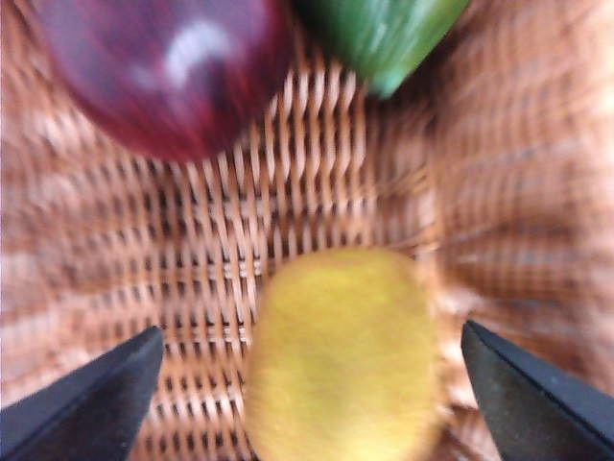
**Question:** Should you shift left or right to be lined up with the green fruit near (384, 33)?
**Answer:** right

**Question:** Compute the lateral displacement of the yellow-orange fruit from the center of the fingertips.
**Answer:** 0.3 inches to the right

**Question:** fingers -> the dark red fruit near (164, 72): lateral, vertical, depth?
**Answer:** 1.3 inches to the left; 2.8 inches up; 0.1 inches back

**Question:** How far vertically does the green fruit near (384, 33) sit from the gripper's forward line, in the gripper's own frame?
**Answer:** 3.1 inches up

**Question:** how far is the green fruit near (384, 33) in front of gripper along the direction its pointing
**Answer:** 0.5 inches

